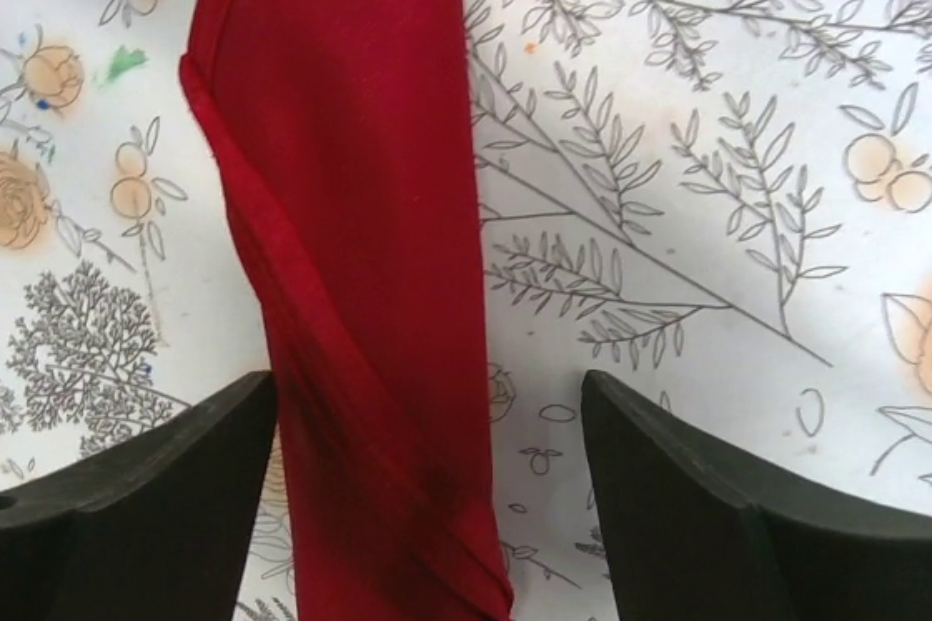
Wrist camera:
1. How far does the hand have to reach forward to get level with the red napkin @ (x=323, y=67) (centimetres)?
4.6cm from the fingertips.
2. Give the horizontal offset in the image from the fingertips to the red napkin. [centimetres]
2.2cm left or so.
